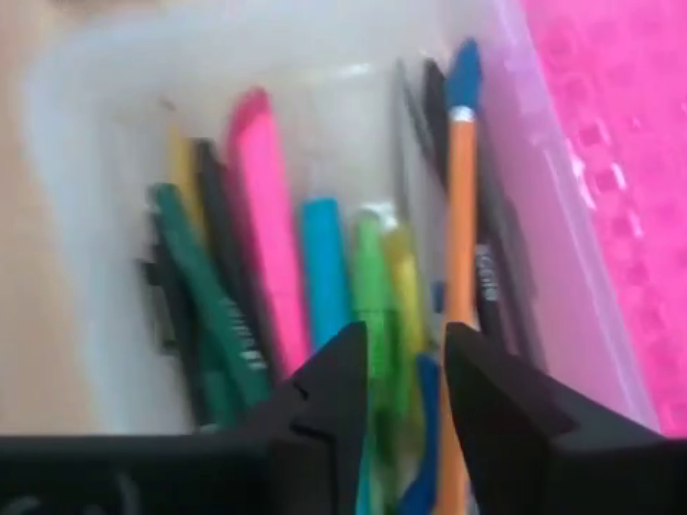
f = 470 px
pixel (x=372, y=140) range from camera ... 15.1 centimetres
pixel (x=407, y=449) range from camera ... 12.9 centimetres
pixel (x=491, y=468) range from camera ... 7.6 centimetres
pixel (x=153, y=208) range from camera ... 14.3 centimetres
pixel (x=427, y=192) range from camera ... 14.6 centimetres
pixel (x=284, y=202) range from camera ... 13.6 centimetres
